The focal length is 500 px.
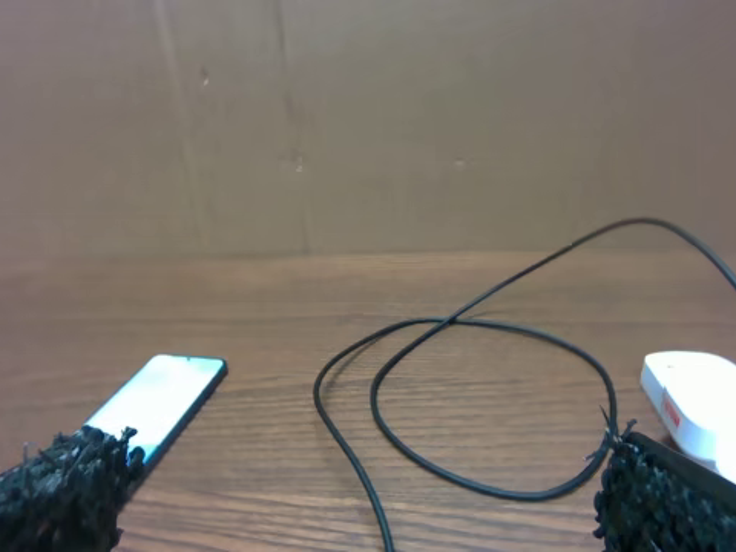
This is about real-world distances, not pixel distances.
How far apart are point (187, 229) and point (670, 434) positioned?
589 millimetres

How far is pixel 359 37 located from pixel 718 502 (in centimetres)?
56.5

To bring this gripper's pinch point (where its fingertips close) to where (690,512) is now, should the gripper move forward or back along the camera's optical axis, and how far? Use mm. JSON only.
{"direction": "back", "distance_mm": 23}

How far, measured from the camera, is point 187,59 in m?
0.581

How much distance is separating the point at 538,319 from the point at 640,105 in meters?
0.269

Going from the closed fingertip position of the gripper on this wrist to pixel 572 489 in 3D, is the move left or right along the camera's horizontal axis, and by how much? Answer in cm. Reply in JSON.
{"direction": "right", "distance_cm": 12.4}

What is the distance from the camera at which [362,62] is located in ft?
1.823

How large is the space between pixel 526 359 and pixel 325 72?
15.06 inches

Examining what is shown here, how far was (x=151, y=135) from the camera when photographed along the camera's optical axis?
0.627 meters

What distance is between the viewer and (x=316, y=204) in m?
0.634

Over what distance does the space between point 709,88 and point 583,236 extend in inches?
7.83

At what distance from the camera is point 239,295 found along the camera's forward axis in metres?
0.571

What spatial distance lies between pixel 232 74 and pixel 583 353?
1.586 feet

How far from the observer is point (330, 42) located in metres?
0.552

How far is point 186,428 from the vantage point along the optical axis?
0.378m

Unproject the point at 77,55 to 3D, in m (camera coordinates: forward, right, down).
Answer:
(0.597, -0.351, -0.266)

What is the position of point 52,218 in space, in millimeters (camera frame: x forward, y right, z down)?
(697, -443, -81)

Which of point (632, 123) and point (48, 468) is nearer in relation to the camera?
point (48, 468)

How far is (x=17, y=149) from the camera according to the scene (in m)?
0.660

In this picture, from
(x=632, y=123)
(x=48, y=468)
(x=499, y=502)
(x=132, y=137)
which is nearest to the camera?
(x=48, y=468)

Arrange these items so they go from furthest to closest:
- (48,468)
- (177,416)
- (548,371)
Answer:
(548,371)
(177,416)
(48,468)

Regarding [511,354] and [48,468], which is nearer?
[48,468]

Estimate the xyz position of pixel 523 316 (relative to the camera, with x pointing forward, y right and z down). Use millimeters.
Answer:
(480, 150, 39)

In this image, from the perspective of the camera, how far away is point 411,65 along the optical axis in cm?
55.0

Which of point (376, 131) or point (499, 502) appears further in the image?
point (376, 131)

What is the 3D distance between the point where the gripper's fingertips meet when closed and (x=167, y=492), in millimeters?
285

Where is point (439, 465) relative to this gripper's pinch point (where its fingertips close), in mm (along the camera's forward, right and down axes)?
(232, 46, 90)
